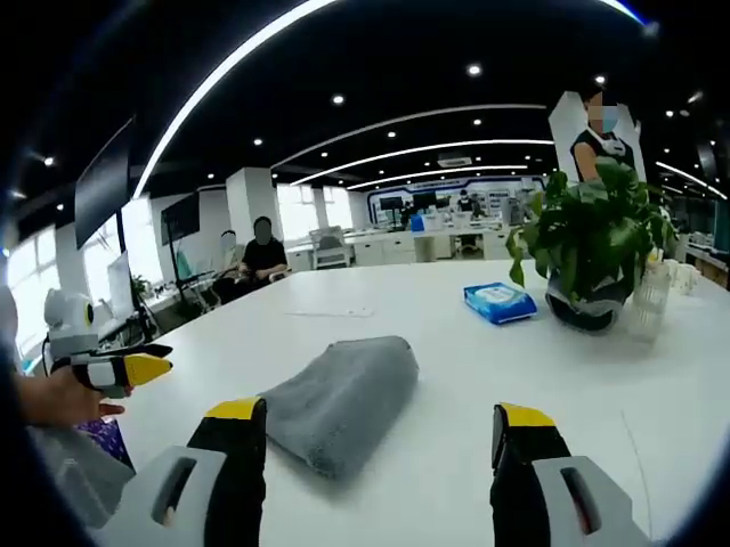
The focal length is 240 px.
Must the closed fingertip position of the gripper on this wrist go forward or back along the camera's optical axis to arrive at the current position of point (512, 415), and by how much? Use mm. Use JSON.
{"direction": "back", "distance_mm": 44}

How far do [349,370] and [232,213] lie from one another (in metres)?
4.719

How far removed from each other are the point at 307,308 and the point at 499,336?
1.777 ft

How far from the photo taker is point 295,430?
19.8 centimetres

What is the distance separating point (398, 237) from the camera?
2802 millimetres

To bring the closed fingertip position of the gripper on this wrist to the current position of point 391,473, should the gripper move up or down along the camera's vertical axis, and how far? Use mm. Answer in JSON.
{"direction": "down", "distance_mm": 115}

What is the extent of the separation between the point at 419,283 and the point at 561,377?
59.1 cm

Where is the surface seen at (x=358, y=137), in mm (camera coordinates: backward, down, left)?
(-3969, -3025, 329)

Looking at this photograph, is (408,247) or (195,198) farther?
(408,247)

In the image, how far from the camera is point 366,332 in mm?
501

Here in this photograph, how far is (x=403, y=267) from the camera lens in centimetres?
110.4

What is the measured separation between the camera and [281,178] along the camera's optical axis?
5.071 m

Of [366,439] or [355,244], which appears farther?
[355,244]

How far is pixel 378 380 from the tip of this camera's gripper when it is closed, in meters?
0.132

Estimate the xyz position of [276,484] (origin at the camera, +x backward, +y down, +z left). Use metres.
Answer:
(-0.168, 0.191, 0.098)

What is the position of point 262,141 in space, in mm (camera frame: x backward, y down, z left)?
(-3075, -2489, 1852)

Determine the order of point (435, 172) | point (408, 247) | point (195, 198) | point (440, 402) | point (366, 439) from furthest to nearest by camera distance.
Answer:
1. point (435, 172)
2. point (408, 247)
3. point (195, 198)
4. point (440, 402)
5. point (366, 439)

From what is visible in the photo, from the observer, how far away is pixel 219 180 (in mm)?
3662

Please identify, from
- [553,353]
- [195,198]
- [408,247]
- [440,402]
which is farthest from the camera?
[408,247]

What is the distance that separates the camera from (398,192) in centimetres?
580.2

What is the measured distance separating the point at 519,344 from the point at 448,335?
13.4 cm

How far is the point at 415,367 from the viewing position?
0.303m

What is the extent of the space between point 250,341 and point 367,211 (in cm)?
604.1

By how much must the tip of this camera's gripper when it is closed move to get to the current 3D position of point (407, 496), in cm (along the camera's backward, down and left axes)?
(-2.5, 12.1, -1.7)

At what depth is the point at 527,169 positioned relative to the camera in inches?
181.06

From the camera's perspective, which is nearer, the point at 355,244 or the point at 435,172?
the point at 355,244

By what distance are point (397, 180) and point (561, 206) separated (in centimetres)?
601.7
